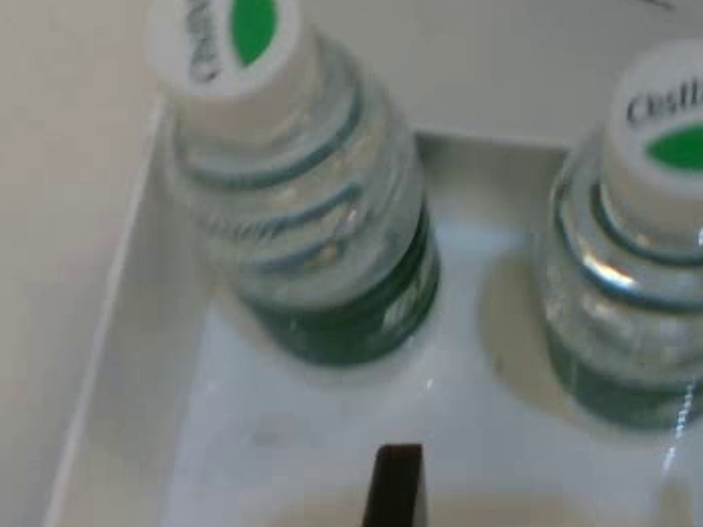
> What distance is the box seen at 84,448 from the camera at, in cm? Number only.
34.3
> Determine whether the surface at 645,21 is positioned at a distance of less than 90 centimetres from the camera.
yes
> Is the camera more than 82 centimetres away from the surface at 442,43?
no
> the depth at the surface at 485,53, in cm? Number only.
43.9
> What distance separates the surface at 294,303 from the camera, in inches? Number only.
12.3
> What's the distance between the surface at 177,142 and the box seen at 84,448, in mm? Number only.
112
